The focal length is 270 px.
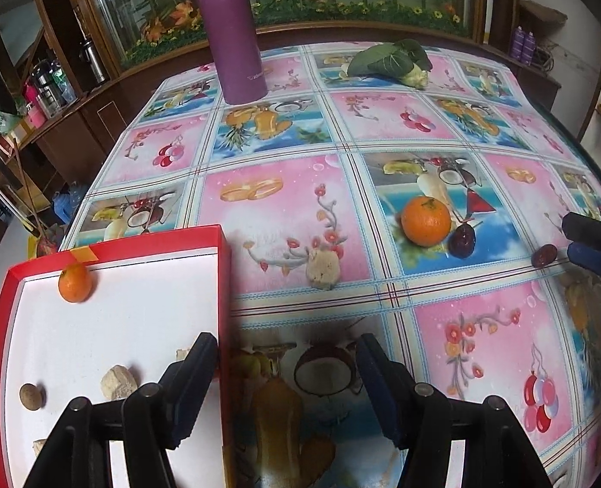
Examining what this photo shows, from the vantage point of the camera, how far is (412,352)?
13.5cm

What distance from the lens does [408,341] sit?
0.457 ft

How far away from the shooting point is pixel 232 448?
10.4 centimetres

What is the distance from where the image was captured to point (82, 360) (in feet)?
0.429

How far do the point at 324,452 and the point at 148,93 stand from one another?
57.42 inches

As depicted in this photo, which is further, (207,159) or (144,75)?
(144,75)

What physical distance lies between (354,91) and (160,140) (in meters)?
0.271

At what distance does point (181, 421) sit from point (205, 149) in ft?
0.896

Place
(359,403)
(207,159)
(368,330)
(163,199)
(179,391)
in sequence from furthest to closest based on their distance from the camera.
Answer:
(207,159) → (163,199) → (368,330) → (359,403) → (179,391)

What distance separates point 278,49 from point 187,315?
50.1 cm

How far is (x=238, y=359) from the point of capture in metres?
0.142

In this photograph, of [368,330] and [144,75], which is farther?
[144,75]

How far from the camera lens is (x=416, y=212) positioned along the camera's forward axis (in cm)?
16.1

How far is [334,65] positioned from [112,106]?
121.2cm

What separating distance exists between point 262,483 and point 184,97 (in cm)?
50.3

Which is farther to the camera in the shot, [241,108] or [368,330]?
[241,108]

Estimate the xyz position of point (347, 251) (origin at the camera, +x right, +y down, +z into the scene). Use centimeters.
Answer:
(3.2, 0.5, 17.9)

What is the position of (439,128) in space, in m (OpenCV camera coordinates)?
(0.164, -0.139, 0.263)

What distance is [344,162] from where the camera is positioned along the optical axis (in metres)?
0.231

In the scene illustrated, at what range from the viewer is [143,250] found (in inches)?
6.62

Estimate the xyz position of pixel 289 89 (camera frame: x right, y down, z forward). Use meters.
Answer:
(-0.014, -0.230, 0.346)

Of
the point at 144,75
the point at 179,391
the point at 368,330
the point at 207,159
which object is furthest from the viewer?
the point at 144,75

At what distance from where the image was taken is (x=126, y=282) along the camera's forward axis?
168 millimetres
